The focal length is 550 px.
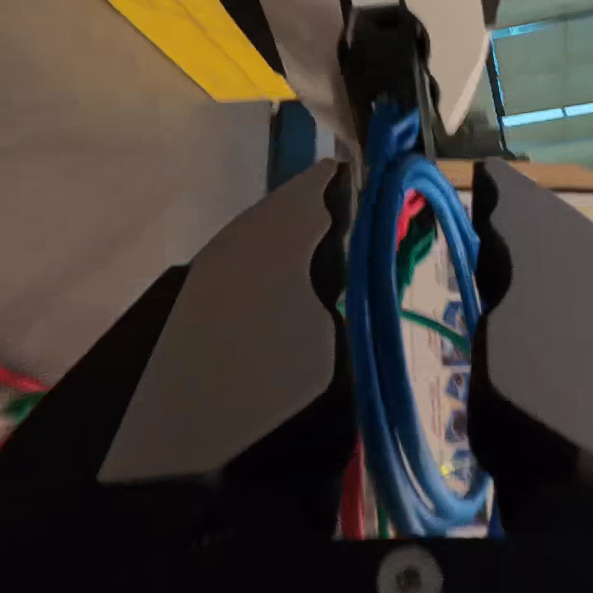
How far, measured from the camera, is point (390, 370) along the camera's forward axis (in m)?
0.13

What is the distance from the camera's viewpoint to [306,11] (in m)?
0.17

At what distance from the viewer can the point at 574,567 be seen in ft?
0.17

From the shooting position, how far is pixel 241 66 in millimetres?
425

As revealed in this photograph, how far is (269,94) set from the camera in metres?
0.46

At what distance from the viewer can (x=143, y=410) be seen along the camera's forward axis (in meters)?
0.08

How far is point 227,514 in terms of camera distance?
0.07m

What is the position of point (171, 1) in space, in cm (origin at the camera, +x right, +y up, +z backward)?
(-8.0, 19.8, -36.0)

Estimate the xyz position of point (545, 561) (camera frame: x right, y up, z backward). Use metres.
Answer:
(0.024, -0.024, -0.053)

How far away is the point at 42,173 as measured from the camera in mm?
338

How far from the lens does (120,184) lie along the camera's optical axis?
15.37 inches
